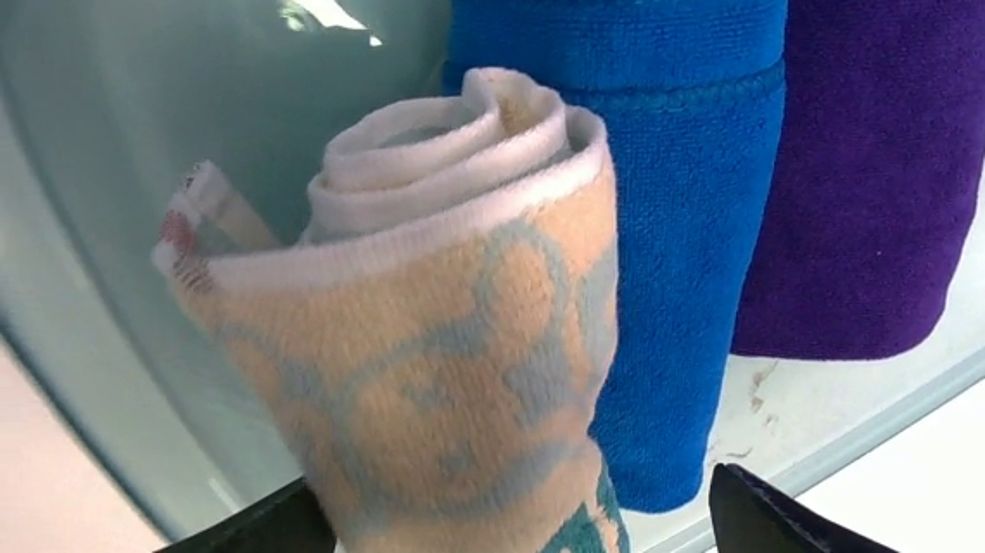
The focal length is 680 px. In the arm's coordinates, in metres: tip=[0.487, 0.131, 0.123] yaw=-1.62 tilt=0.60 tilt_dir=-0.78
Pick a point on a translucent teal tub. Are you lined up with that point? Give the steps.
Translucent teal tub: at (104, 199)
Where the gripper would land if lowered vertically: (527, 472)
Gap right in the image ≈ -0.080 m
Gap up in the image ≈ 0.049 m
Image right, in the arm's axes = (cos(yaw), sin(yaw)) = (cos(-1.62), sin(-1.62)) = (-0.049, -0.999)
Image up, in the arm's axes = (-sin(yaw), cos(yaw)) = (0.999, -0.049)
Move = gap right * image right + gap up * image up = -0.080 * (-0.049, -0.999) + 0.049 * (0.999, -0.049) = (0.053, 0.078) m
Goal = tip + move = (0.487, 0.131) + (0.053, 0.078) = (0.540, 0.209) m
Length of the move = sqrt(0.053^2 + 0.078^2) = 0.094 m
Lined up (within 0.02 m)? 0.094 >= 0.02, so no
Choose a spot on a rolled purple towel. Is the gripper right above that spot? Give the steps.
Rolled purple towel: at (863, 130)
Where the gripper would land if lowered vertically: (527, 472)
Gap right in the image ≈ 0.123 m
Gap up in the image ≈ 0.067 m
Image right, in the arm's axes = (cos(yaw), sin(yaw)) = (cos(-1.62), sin(-1.62)) = (-0.049, -0.999)
Image up, in the arm's axes = (-sin(yaw), cos(yaw)) = (0.999, -0.049)
Move = gap right * image right + gap up * image up = 0.123 * (-0.049, -0.999) + 0.067 * (0.999, -0.049) = (0.061, -0.126) m
Goal = tip + move = (0.487, 0.131) + (0.061, -0.126) = (0.548, 0.005) m
Length of the move = sqrt(0.061^2 + (-0.126)^2) = 0.140 m
Lined up (within 0.02 m)? 0.140 >= 0.02, so no
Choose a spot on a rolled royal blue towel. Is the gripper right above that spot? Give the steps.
Rolled royal blue towel: at (673, 199)
Where the gripper would land if lowered vertically: (527, 472)
Gap right in the image ≈ 0.043 m
Gap up in the image ≈ 0.054 m
Image right, in the arm's axes = (cos(yaw), sin(yaw)) = (cos(-1.62), sin(-1.62)) = (-0.049, -0.999)
Image up, in the arm's axes = (-sin(yaw), cos(yaw)) = (0.999, -0.049)
Move = gap right * image right + gap up * image up = 0.043 * (-0.049, -0.999) + 0.054 * (0.999, -0.049) = (0.052, -0.046) m
Goal = tip + move = (0.487, 0.131) + (0.052, -0.046) = (0.539, 0.085) m
Length of the move = sqrt(0.052^2 + (-0.046)^2) = 0.069 m
Lined up (within 0.02 m)? 0.069 >= 0.02, so no
